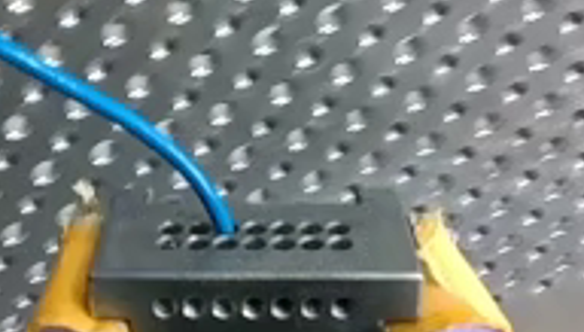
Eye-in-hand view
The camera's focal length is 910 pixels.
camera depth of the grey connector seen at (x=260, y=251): 4.6 inches.
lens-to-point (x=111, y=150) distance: 11.4 inches.
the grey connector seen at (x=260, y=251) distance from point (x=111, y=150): 7.2 inches.
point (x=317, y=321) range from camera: 4.6 inches.
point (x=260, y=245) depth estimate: 4.7 inches.
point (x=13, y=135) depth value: 10.9 inches.
